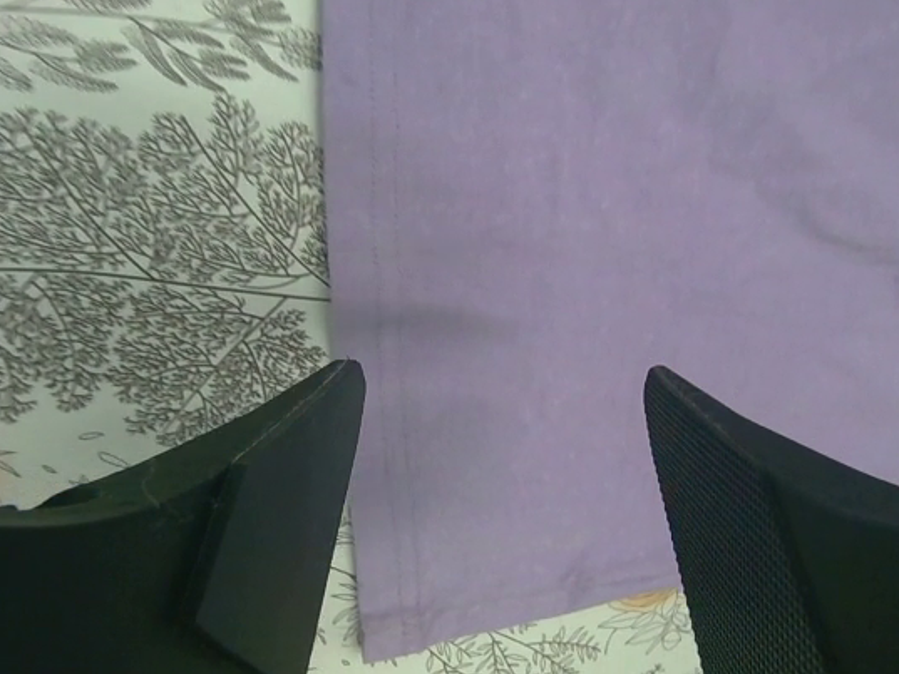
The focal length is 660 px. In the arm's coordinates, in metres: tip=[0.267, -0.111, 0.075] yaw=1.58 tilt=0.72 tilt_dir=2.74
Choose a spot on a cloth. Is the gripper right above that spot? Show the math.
Cloth: at (724, 137)
Spot straight below the gripper: (436, 315)
Gap right in the image: about 0.099 m
Gap up in the image: about 0.054 m
Image right, in the arm's axes = (cos(yaw), sin(yaw)) = (cos(1.58), sin(1.58)) = (-0.009, 1.000)
Image up, in the arm's axes = (-sin(yaw), cos(yaw)) = (-1.000, -0.009)
Move = gap right * image right + gap up * image up = 0.099 * (-0.009, 1.000) + 0.054 * (-1.000, -0.009) = (-0.055, 0.099) m
New position = tip + move = (0.267, -0.111) + (-0.055, 0.099) = (0.212, -0.012) m
Distance to move = sqrt((-0.055)^2 + 0.099^2) = 0.113 m
Lined up (within 0.02 m)? 0.113 >= 0.02, so no
